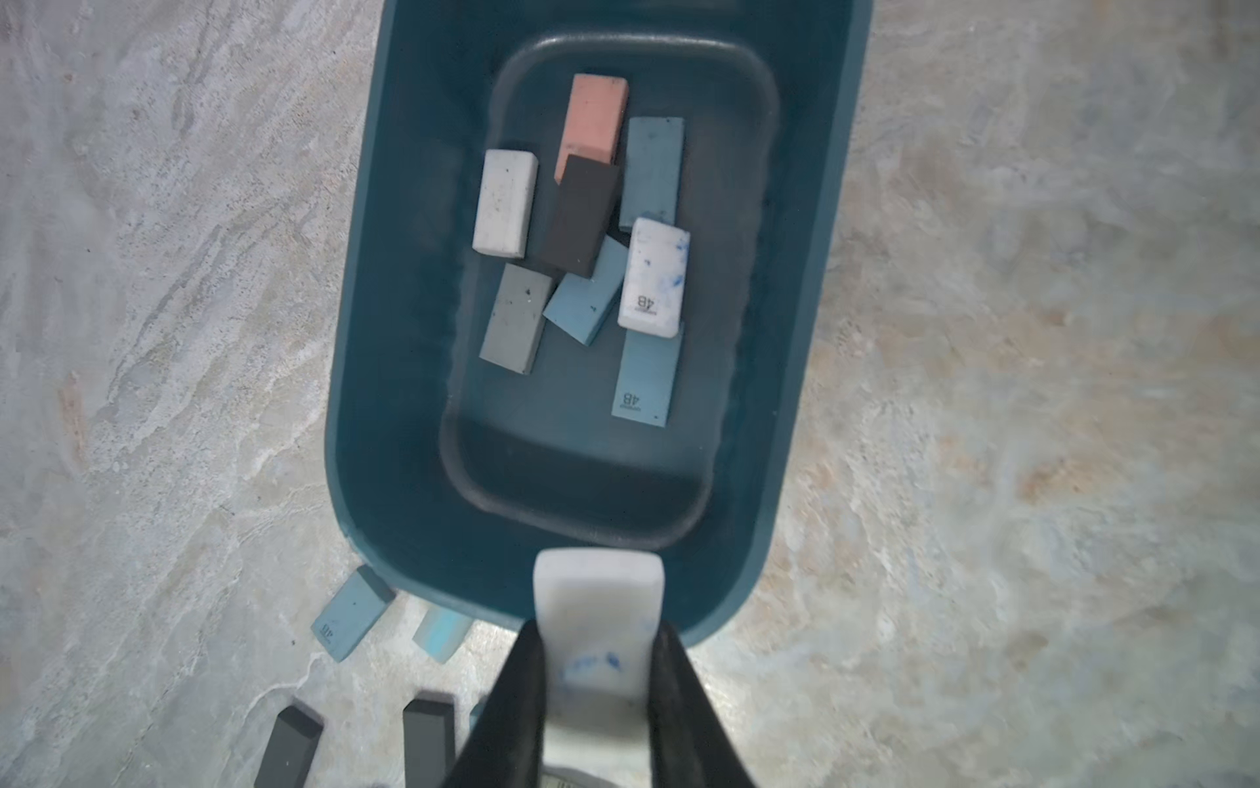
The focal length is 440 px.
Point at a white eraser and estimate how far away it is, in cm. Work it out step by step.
Position in the image: (509, 173)
Endpoints: (479, 199), (531, 207)
Size in the image = √((531 − 479)² + (207 − 199)²) = 53 px
Real size ≈ 2.6 cm
Depth = focal length × real size ÷ size in the image = 440 × 2.6 ÷ 53 = 21.6 cm
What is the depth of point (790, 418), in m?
0.136
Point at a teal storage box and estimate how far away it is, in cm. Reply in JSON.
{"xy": [483, 463], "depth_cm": 22.2}
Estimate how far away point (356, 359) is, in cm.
17.2
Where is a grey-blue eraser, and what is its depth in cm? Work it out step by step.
Position in the image: (579, 305)
Endpoints: (564, 330), (617, 242)
Size in the image = √((617 − 564)² + (330 − 242)²) = 103 px
Real size ≈ 4.4 cm
Depth = focal length × real size ÷ size in the image = 440 × 4.4 ÷ 103 = 18.8 cm
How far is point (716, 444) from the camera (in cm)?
19.9
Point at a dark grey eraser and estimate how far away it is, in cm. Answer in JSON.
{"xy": [295, 731], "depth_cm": 24.2}
